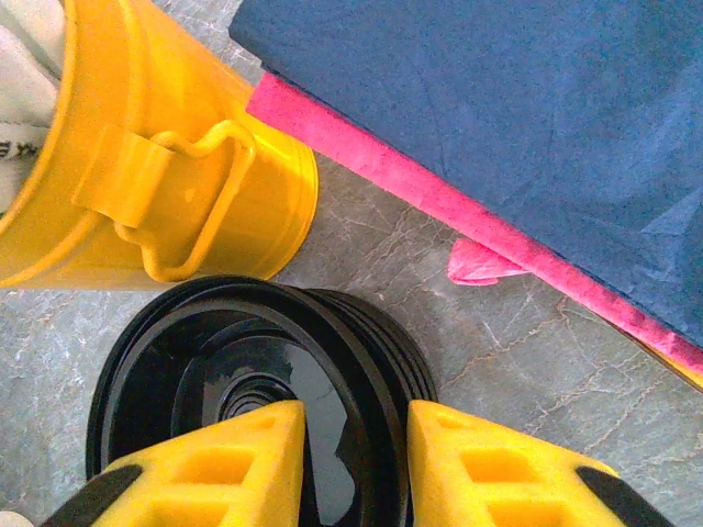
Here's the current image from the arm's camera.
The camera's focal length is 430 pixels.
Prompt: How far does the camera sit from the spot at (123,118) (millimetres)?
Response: 86 millimetres

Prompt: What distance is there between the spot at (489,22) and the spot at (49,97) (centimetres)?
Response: 9.1 centimetres

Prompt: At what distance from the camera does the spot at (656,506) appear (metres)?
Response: 0.139 metres

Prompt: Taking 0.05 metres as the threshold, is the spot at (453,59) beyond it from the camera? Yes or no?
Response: Yes

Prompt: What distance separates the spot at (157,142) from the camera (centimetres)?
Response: 9.1 centimetres

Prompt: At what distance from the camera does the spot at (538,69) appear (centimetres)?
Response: 9.4 centimetres

